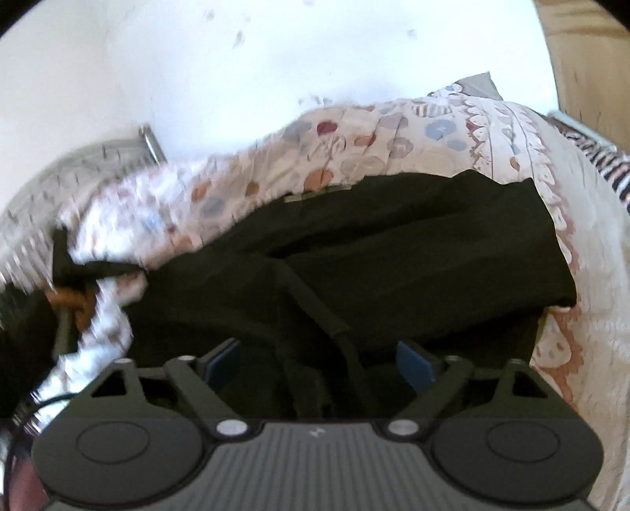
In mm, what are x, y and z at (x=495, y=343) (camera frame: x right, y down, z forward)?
(116, 46, 162)

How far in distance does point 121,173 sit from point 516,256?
1998 millimetres

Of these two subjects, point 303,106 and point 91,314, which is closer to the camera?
point 91,314

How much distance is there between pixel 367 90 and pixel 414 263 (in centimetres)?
121.2

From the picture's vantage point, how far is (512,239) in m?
0.217

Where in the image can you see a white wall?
[236,79]

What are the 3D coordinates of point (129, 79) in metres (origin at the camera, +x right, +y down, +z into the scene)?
(-1.293, -1.337, 1.347)

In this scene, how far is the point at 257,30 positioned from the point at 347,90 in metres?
0.563

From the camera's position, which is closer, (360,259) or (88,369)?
(360,259)

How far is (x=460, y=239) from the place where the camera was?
0.841ft

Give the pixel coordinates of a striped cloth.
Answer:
[603, 165]

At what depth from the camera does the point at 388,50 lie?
38.19 inches

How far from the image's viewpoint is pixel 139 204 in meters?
0.673

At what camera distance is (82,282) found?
0.993 ft

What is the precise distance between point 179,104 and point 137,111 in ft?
1.445

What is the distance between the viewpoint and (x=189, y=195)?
0.627 metres

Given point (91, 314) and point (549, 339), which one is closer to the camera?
point (549, 339)

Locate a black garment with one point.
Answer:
(414, 244)

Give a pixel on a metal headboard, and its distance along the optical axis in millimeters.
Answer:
[91,161], 1261 millimeters

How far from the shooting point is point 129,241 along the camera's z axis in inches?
22.95

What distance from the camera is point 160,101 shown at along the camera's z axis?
4.718ft
